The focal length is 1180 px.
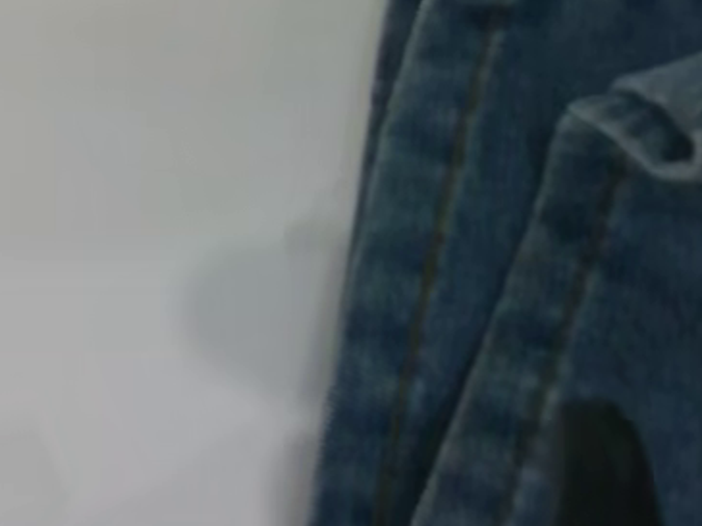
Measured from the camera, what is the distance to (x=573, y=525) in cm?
10.5

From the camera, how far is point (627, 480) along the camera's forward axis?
0.111m

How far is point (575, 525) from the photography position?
0.104 metres

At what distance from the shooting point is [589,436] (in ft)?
0.396

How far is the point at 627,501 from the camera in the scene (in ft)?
0.352
